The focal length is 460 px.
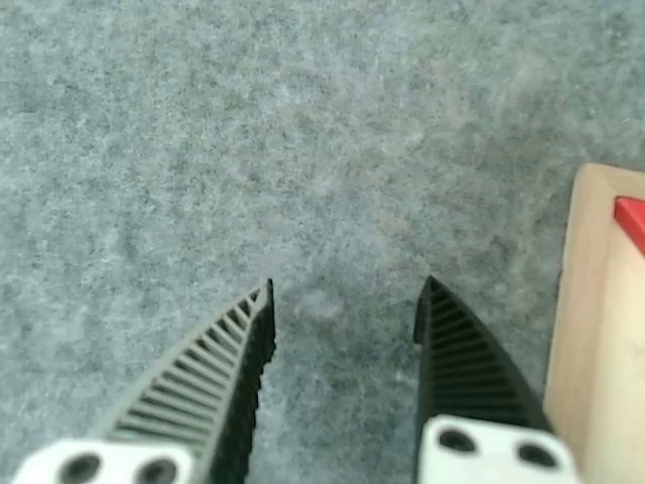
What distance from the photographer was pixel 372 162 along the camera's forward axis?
0.116m

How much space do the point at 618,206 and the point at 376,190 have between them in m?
0.059

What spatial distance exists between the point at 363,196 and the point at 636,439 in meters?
0.094

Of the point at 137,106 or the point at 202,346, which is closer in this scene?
the point at 202,346

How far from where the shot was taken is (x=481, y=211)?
115 millimetres

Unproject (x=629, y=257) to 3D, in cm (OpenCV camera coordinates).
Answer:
(7.8, 0.5, 11.2)

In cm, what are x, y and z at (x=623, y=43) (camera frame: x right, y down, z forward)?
(8.1, -5.0, 11.9)

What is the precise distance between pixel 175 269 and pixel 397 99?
70 millimetres

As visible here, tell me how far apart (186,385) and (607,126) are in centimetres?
11.7

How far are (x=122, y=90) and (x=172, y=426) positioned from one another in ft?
0.278

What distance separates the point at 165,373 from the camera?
0.085 meters

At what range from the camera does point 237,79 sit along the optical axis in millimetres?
118

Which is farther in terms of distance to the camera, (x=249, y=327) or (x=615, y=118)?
(x=615, y=118)

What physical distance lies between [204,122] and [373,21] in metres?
0.051

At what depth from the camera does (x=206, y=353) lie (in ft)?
0.294

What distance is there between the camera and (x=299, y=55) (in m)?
0.119

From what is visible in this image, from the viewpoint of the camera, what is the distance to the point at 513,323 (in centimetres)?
11.3

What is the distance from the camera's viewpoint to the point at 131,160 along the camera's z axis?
0.116 metres

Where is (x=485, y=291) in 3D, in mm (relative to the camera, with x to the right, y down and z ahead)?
(43, 14, 113)

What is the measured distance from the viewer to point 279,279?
113 mm

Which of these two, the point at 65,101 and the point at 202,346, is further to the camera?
the point at 65,101
